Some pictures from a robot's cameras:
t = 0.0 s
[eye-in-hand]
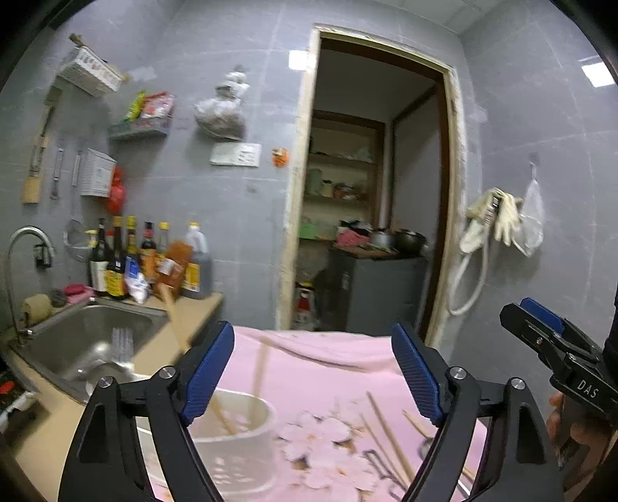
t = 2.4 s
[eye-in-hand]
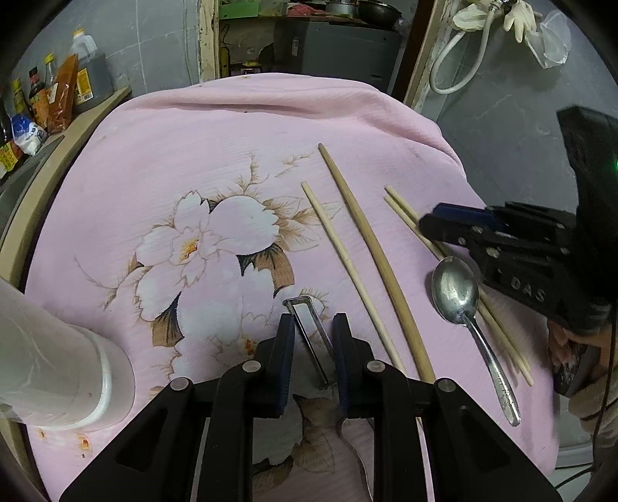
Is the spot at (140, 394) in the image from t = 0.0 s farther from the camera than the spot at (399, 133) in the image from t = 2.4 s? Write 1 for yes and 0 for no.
0
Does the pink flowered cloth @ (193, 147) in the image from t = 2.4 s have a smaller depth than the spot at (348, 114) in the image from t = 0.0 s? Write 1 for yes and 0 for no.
1
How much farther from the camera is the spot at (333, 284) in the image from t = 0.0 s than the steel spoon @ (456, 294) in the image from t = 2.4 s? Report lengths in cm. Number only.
144.9
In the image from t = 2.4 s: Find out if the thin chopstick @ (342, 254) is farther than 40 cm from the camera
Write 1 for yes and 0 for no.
0
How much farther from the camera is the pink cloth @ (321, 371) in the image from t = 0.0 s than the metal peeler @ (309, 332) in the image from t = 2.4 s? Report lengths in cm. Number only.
30.2
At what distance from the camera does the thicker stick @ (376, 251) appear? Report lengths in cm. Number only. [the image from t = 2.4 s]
14.9
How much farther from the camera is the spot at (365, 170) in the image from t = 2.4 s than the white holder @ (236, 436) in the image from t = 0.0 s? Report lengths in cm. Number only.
6.0
